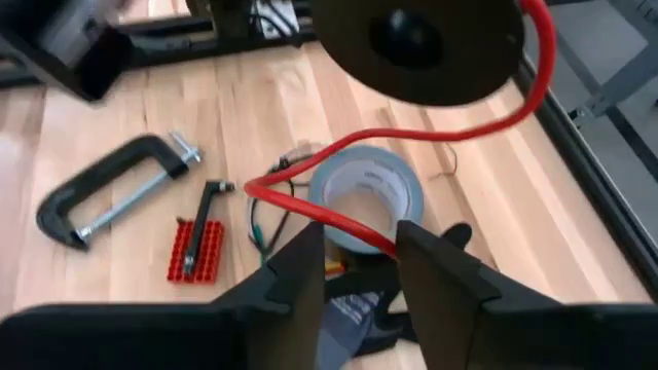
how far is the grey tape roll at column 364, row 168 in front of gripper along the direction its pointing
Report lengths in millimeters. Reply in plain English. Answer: Along the gripper's pointing direction, the grey tape roll at column 364, row 168 lies ahead of the fingertips by 225 mm.
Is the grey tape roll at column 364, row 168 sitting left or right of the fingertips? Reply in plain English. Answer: With the gripper as reference, the grey tape roll at column 364, row 168 sits to the right.
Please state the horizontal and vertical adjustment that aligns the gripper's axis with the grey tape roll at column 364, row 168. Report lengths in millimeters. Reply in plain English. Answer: The in-plane displacement from the gripper axis to the grey tape roll at column 364, row 168 amounts to 26 mm right and 50 mm down.
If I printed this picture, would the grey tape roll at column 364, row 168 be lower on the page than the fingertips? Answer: No.
